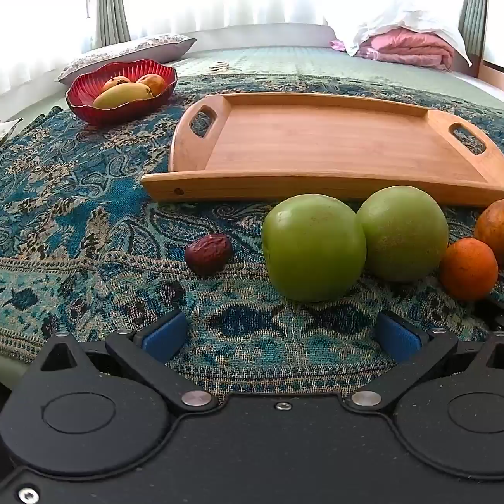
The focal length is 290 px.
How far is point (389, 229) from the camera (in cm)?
14.7
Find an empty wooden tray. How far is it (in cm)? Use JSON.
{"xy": [323, 182], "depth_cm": 21.4}
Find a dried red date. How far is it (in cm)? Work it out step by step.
Position in the image: (207, 254)
Edges: (187, 266), (231, 244)
Apparent size = √((231 − 187)² + (266 − 244)²) = 49 px
Real size ≈ 3.0 cm
Depth = focal length × real size ÷ apparent size = 290 × 3.0 ÷ 49 = 17.8 cm
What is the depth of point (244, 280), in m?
0.167
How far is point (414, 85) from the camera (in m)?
0.708
